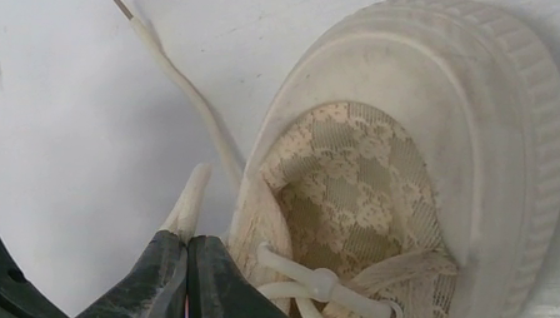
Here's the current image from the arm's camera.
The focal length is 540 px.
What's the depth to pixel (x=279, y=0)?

9.5 inches

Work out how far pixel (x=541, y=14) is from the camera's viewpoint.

6.9 inches

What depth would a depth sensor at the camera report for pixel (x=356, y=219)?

7.1 inches

